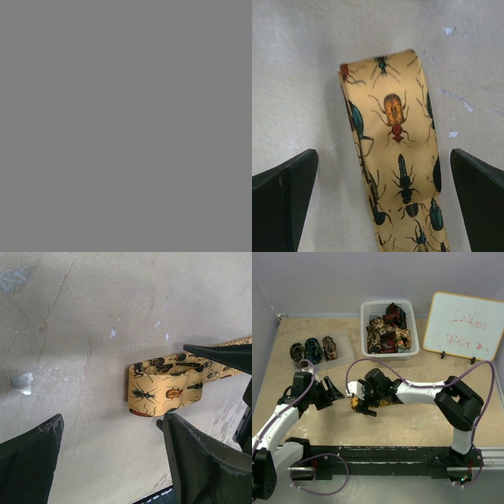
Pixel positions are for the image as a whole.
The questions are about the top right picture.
[request] From where this photo was taken, how far away is the surface at [268, 101]? Reply in plain English.
[reply] Close to 15.4 centimeters.
[request] How far away from the viewer does the surface at [420, 95] sit? Reply in plain English.
[reply] That's 11.5 centimeters.
[request] What is the depth value of the surface at [323, 157]? Reply in plain English.
[reply] I'd say 16.1 centimeters.
[request] Which is at a greater distance from the camera, the surface at [489, 195] or the surface at [420, 34]? Reply in plain English.
[reply] The more distant is the surface at [420, 34].
[request] the surface at [290, 178] further than 20 centimeters from cam
[reply] no
[request] Depth to the surface at [396, 25], please. Reply in plain English.
[reply] Its depth is about 15.0 centimeters.
